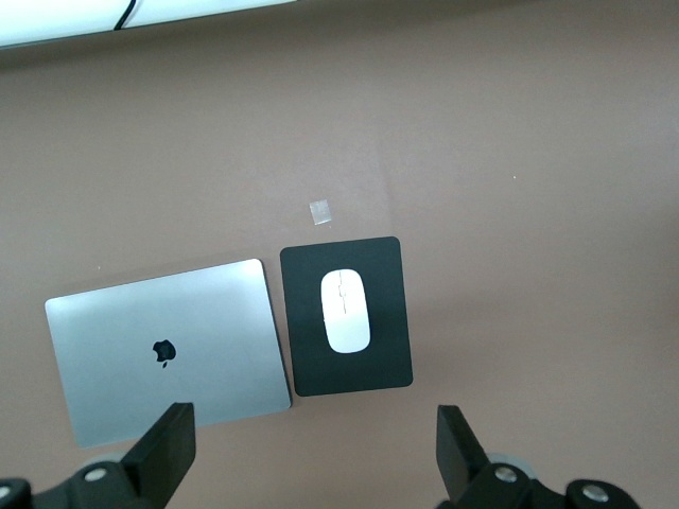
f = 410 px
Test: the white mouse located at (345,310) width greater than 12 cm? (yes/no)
No.
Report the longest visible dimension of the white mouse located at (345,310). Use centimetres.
11.2 cm.
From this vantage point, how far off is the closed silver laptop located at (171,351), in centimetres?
55.6 cm.
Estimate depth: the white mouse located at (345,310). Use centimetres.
54.3 cm.
